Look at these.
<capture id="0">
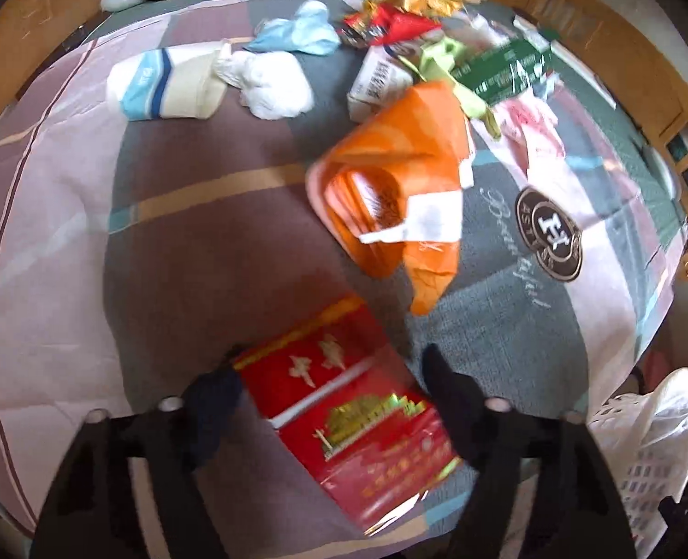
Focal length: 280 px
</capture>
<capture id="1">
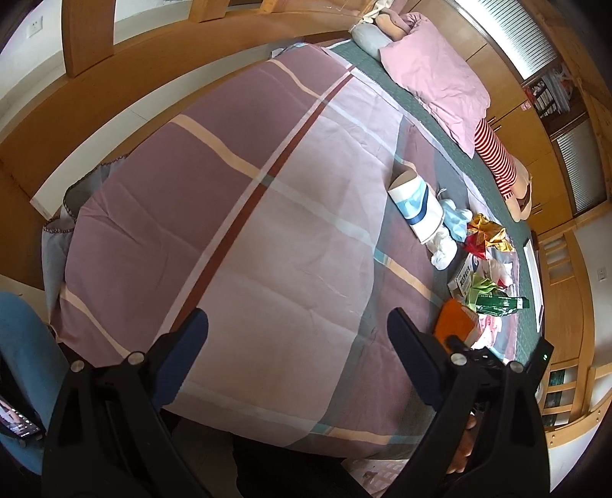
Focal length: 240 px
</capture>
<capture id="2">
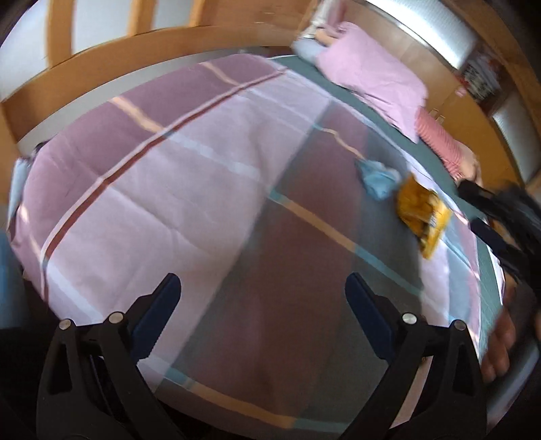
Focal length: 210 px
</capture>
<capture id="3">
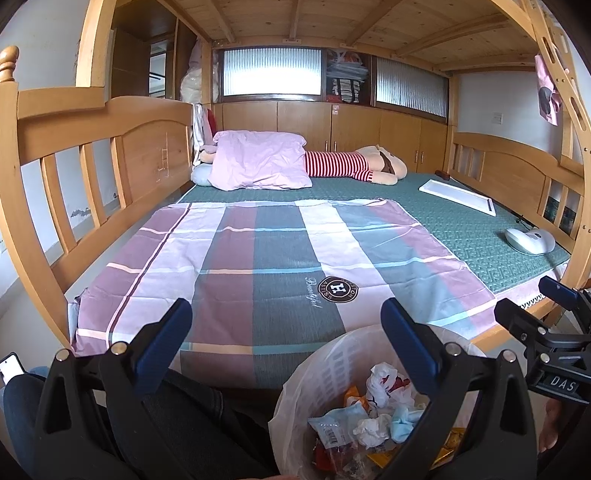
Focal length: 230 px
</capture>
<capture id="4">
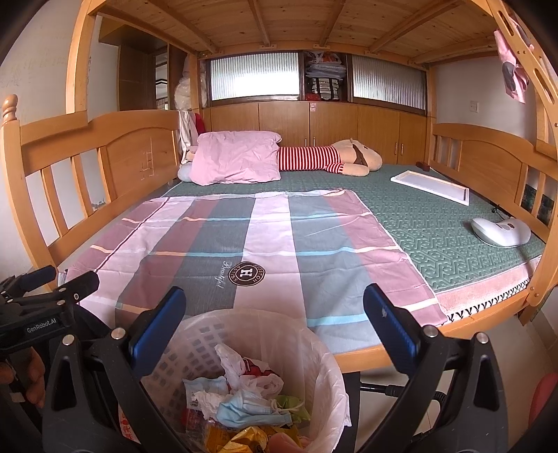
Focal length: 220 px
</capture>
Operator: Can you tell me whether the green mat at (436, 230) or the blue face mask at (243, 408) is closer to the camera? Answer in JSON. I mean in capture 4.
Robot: {"result": "blue face mask"}
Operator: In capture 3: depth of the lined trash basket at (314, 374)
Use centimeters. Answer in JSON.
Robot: {"result_cm": 26.7}
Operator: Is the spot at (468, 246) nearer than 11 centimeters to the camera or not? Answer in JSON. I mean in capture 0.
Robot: {"result": false}
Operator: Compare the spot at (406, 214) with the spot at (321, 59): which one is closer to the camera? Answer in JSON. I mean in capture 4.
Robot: {"result": "spot at (406, 214)"}
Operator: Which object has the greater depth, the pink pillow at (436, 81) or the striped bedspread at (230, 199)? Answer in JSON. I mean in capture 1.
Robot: {"result": "pink pillow"}
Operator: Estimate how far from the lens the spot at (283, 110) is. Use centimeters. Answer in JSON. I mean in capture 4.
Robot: {"result_cm": 145.2}
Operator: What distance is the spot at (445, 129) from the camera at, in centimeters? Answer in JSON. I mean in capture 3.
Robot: {"result_cm": 151.7}
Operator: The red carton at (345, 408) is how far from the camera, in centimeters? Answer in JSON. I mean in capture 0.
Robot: {"result_cm": 9.2}
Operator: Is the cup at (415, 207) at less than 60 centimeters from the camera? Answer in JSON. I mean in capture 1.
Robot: {"result": true}
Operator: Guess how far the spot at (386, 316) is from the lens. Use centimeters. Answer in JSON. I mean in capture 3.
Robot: {"result_cm": 10.4}
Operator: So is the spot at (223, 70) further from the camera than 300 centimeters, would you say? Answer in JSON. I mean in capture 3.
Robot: {"result": false}
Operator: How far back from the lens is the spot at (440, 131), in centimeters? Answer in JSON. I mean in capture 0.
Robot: {"result_cm": 10.4}
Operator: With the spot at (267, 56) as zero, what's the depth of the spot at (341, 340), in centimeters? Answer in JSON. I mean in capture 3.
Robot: {"result_cm": -98.4}
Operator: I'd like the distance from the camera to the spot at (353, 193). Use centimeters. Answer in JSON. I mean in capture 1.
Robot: {"result_cm": 28.1}
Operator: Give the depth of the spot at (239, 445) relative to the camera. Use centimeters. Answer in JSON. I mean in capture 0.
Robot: {"result_cm": 10.1}
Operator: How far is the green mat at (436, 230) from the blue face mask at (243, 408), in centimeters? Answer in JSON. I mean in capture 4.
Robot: {"result_cm": 73.9}
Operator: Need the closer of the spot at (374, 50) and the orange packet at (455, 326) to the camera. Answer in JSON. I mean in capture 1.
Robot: {"result": "orange packet at (455, 326)"}
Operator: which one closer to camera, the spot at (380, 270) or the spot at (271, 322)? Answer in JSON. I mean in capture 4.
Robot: {"result": "spot at (271, 322)"}
